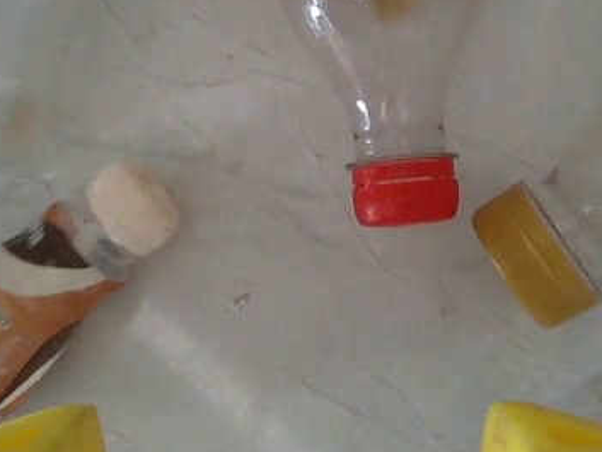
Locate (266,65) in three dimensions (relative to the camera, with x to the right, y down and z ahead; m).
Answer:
(-0.012, -0.057, 0.236)

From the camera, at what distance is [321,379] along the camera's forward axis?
236mm

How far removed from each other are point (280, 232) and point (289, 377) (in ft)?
0.167

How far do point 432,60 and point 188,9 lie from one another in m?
0.104

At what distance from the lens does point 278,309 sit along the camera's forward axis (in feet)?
0.783

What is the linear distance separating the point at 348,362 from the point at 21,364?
11.0 cm

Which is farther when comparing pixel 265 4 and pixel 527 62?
pixel 265 4

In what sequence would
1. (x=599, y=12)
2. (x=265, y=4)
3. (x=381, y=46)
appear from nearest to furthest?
1. (x=381, y=46)
2. (x=599, y=12)
3. (x=265, y=4)

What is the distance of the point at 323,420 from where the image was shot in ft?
0.775

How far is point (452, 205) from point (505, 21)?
7.2cm

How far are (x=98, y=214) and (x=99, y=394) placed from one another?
0.258ft

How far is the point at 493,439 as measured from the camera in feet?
0.302

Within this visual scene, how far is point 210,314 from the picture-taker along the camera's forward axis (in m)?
0.245

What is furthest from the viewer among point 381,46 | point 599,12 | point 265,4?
point 265,4

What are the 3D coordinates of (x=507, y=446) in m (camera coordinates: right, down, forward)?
(0.026, 0.028, 0.086)

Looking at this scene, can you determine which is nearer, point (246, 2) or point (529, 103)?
point (529, 103)

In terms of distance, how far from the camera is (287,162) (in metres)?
0.236

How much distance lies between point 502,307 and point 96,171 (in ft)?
0.508

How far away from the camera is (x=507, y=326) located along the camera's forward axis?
0.220 meters

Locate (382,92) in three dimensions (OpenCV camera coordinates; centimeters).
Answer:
(2.3, -3.8, 18.8)

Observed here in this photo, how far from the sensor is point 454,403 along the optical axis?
0.225 m

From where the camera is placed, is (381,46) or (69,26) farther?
(69,26)

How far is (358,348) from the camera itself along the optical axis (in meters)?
0.232
